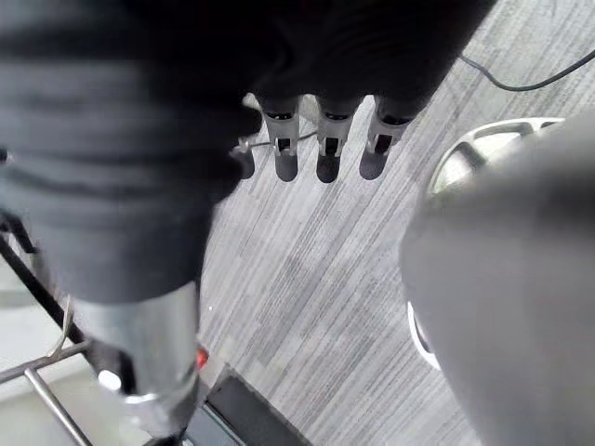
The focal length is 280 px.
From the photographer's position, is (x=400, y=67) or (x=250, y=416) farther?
(x=250, y=416)

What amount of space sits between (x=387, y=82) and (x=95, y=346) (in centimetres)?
10.4

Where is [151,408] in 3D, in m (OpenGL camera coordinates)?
(-0.037, -0.047, -0.075)

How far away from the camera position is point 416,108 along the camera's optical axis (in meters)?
0.102

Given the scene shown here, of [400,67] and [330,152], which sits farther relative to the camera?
[330,152]

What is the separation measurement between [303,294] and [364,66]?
0.591 m

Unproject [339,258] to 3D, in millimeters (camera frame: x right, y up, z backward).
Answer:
(104, -56, -594)

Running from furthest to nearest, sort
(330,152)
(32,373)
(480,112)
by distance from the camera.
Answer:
(32,373)
(480,112)
(330,152)

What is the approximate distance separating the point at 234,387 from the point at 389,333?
43.7 cm

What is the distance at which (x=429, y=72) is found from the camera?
80 millimetres

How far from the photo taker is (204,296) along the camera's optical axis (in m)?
0.756

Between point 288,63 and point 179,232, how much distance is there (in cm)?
4.7

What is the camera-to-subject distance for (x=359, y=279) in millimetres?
580

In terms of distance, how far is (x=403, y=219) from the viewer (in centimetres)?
53.6

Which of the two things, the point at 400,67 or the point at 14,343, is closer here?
the point at 400,67

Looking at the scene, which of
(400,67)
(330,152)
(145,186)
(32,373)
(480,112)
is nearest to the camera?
(145,186)

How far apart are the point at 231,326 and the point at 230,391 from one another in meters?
0.167

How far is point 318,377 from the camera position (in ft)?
2.083

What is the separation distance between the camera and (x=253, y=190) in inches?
26.38

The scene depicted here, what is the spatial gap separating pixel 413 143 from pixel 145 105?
0.553 metres

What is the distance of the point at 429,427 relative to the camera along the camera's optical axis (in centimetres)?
54.2

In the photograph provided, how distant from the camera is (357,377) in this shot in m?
0.596

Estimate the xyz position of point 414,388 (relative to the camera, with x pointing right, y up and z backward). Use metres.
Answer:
(0.241, -0.307, -0.549)
